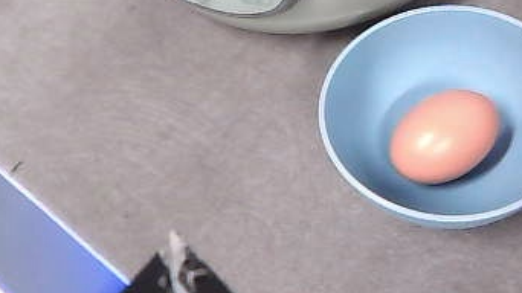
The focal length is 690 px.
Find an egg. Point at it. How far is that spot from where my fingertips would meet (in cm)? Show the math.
Where the fingertips would meet: pixel (176, 268), depth ~ 13.4 cm
Egg: pixel (443, 135), depth ~ 35.0 cm
Forward = object depth - fingertip depth = 35.0 - 13.4 = 21.6 cm
Right of the fingertips ~ 13.5 cm
Down from the fingertips ~ -2.6 cm
Straight-line distance = sqrt(forward**2 + right**2 + down**2) = sqrt(21.6**2 + 13.5**2 + (-2.6)**2) = 25.6 cm
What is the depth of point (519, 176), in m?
0.344
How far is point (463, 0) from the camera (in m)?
0.424
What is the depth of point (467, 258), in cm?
35.3
